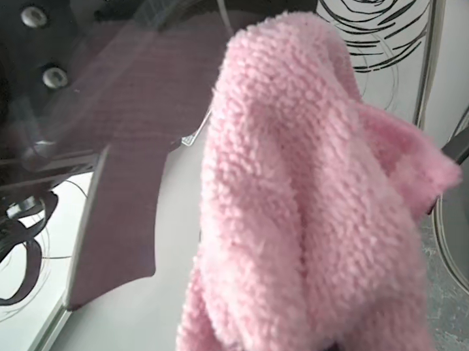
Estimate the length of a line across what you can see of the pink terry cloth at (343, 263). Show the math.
True size ≈ 4.4 cm
Edge pixels: (196, 256), (423, 267)
Size in the image = sqrt((423 - 196)^2 + (267 - 256)^2) = 227 px
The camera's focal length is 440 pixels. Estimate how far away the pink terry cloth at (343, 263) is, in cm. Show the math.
Depth = focal length * true size / size in the image = 440 * 4.4 / 227 = 8.5 cm
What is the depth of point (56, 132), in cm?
13.6
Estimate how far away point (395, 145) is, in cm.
11.7
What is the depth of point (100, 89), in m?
0.136
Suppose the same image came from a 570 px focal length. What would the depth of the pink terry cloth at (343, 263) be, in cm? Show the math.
Depth = focal length * true size / size in the image = 570 * 4.4 / 227 = 11.0 cm
